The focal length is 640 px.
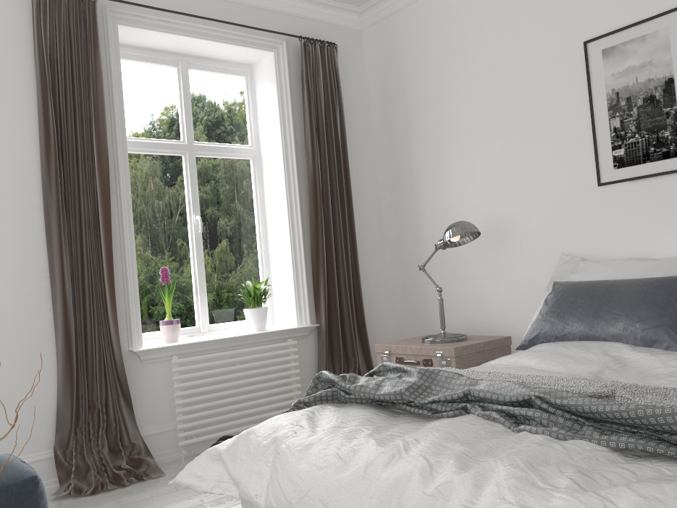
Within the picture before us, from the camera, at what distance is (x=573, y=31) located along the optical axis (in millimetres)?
3658

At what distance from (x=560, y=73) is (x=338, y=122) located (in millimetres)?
1597

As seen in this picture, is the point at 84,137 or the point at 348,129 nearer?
the point at 84,137

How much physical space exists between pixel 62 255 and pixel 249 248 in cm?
150

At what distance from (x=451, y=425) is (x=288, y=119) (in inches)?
123

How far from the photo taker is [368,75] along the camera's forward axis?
4.99 meters

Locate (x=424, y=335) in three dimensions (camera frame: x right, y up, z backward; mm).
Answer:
(623, -590, -4656)

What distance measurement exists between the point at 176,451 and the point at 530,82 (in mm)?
3051

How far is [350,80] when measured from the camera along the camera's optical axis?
16.1 ft

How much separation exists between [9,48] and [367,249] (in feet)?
8.79

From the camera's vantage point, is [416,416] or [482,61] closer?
[416,416]

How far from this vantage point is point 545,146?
3.83m

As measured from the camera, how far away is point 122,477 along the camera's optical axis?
3314mm

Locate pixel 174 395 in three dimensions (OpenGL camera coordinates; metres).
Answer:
(-0.96, -0.82, -3.72)

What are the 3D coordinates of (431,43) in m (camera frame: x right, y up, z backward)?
(0.64, 1.46, -4.49)

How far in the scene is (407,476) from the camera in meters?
1.60

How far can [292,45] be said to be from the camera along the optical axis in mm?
4590

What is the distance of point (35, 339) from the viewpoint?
132 inches

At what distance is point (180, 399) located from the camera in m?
3.74

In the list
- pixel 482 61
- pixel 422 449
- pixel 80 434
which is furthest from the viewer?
pixel 482 61

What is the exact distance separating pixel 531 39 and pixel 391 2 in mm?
1287

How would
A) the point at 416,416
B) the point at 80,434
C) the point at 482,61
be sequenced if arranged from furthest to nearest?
the point at 482,61, the point at 80,434, the point at 416,416

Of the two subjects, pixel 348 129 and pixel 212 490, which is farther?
pixel 348 129
